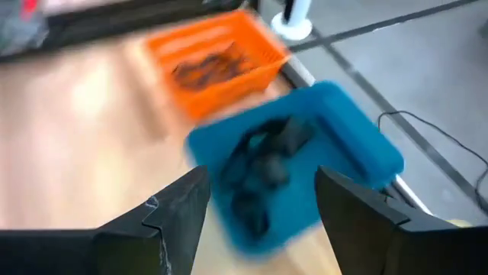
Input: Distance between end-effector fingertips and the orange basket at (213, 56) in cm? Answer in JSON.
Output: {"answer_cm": 29.0}
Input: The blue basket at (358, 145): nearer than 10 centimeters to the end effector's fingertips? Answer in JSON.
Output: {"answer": false}
